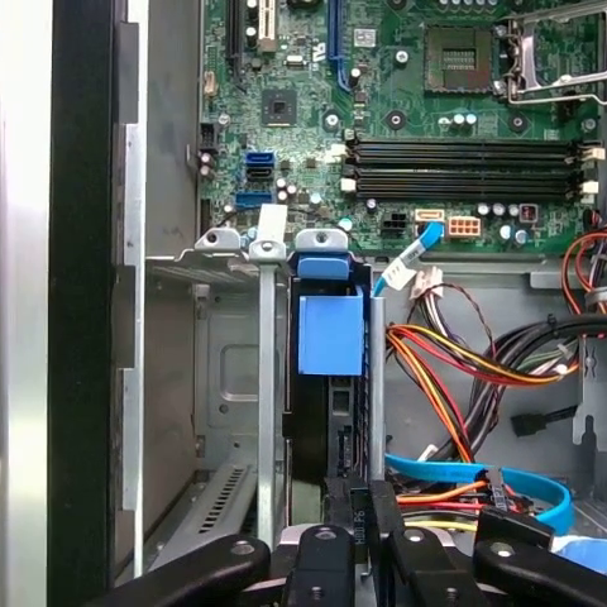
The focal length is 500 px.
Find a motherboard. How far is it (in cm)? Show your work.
Location: (361, 114)
Endpoints: (202, 125), (599, 128)
Size in the image = √((599 − 202)² + (128 − 125)²) = 397 px
Actual size ≈ 24.2 cm
Distance from the camera = focal length × actual size ÷ size in the image = 500 × 24.2 ÷ 397 = 30.5 cm
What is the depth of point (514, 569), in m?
0.095
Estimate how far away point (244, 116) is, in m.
0.305
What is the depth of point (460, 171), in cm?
30.2
